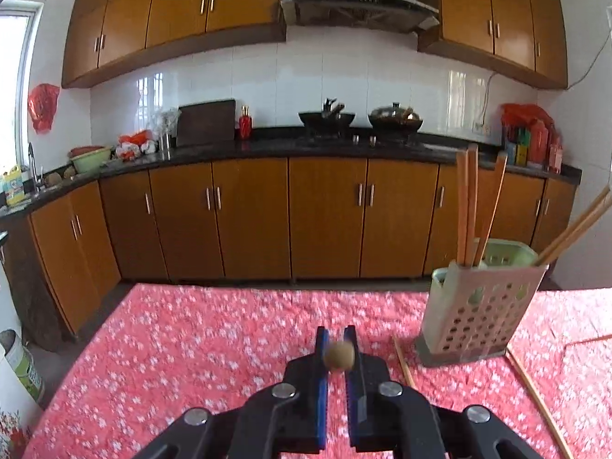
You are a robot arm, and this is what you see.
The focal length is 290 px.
the wooden chopstick physical width (centimeters) = 1.0
the wooden chopstick near x=338, y=356 to the red floral tablecloth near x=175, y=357 dist (centimeters) = 30.9
